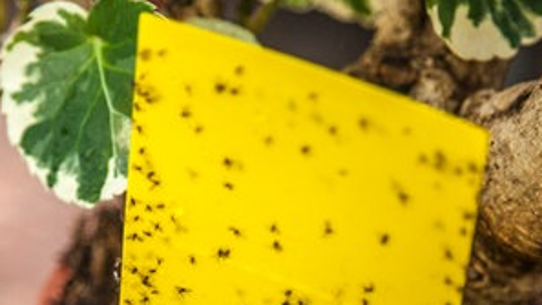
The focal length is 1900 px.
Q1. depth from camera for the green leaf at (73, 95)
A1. 0.47 metres, roughly.

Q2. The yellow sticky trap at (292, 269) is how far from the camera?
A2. 0.42 metres or so.

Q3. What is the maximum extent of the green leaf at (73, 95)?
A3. That's around 0.05 metres.

